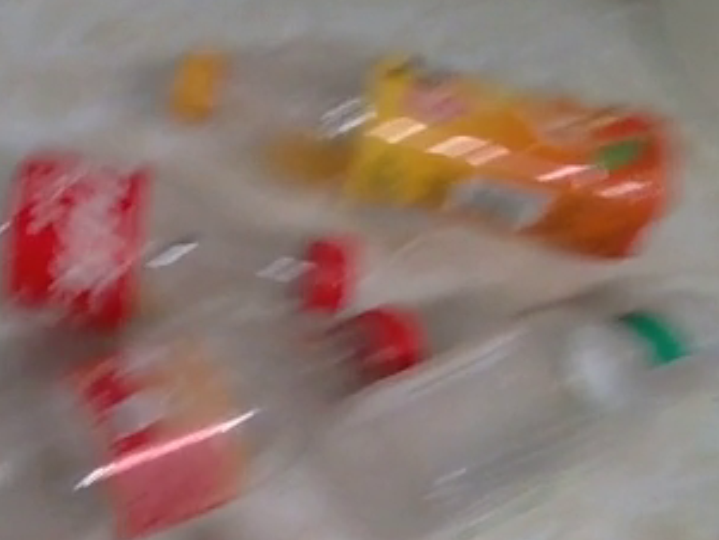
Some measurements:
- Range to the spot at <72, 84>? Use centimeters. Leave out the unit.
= 42.9
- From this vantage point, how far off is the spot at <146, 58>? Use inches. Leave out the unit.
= 17.7
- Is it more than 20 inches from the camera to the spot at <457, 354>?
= No.
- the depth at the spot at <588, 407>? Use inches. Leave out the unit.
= 15.6
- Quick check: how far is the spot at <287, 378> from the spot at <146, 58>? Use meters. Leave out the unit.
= 0.188
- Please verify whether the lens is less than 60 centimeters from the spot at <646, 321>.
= Yes.
